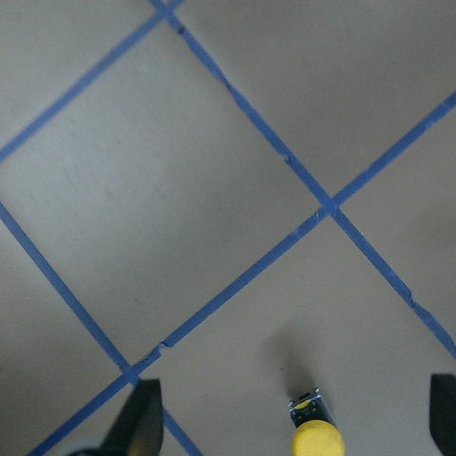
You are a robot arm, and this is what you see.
Distance from the fingertips to the yellow button: 19.5 cm.
